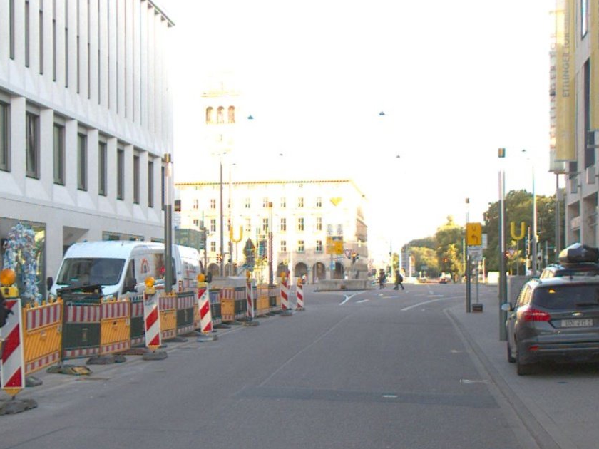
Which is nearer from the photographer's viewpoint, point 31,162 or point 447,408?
point 447,408

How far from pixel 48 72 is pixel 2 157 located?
4177 mm

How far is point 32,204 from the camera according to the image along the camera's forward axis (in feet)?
112

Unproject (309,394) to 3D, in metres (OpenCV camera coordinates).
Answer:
(0.12, 2.12, 15.03)

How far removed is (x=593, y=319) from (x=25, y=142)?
20698 mm

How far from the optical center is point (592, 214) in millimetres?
41824

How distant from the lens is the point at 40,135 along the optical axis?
35.9 metres

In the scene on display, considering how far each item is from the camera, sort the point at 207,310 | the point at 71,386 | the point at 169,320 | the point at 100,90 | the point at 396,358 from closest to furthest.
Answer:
the point at 71,386 < the point at 396,358 < the point at 169,320 < the point at 207,310 < the point at 100,90

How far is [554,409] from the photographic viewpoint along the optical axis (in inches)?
538

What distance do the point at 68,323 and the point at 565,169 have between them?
3734 cm

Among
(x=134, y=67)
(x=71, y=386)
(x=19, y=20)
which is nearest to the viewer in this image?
(x=71, y=386)

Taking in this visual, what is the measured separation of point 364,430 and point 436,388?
4.92 meters

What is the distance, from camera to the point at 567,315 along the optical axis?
58.6 ft

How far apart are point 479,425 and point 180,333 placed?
1563 centimetres

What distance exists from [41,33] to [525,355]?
2204cm

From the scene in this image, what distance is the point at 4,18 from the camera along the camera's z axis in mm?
32559

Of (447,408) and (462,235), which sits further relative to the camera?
(462,235)

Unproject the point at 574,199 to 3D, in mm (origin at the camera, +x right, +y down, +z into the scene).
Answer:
(10840, -918, 46784)

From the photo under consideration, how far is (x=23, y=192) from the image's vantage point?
33.7 meters

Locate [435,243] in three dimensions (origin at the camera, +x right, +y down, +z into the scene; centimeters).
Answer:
(551, 75, 4776)

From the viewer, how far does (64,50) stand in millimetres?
37830

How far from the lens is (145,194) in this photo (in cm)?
4898

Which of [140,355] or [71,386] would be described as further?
[140,355]
